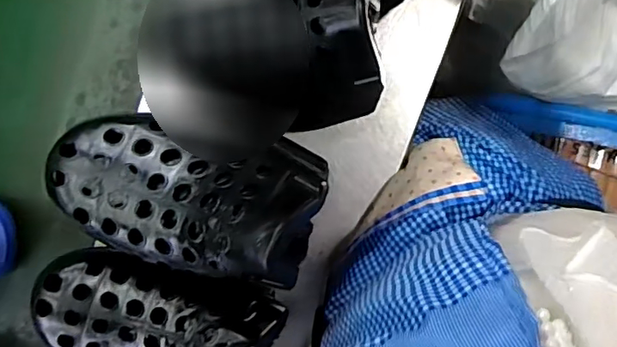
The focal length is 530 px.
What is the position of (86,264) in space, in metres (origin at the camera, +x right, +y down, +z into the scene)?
(-0.131, 0.054, 0.326)

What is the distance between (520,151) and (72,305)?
355mm

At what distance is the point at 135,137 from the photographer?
0.30 metres

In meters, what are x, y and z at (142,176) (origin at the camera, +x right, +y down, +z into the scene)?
(-0.088, 0.002, 0.292)

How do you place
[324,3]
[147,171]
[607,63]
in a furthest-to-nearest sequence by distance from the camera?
[607,63], [324,3], [147,171]

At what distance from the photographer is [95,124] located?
30.4 cm

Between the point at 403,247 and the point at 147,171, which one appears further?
the point at 403,247

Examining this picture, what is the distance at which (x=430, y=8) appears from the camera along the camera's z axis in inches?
18.15

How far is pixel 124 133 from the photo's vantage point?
11.80 inches

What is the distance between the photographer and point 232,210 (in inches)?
10.85

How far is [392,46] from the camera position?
46.9cm

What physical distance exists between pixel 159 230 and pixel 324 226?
221 millimetres

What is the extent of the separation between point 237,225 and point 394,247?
18.3cm

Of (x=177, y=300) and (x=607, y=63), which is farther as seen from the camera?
(x=607, y=63)

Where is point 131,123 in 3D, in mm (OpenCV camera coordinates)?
(-98, -28, 307)

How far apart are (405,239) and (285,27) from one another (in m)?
0.19

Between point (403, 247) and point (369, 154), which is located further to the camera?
point (369, 154)

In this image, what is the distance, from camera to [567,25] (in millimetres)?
494

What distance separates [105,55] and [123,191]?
256mm

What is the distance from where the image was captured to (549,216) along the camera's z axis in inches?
14.18

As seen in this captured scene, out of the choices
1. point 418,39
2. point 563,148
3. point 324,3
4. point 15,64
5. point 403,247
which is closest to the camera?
point 324,3

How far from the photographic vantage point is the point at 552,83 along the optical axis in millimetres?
541

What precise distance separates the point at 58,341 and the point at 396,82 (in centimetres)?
32.2
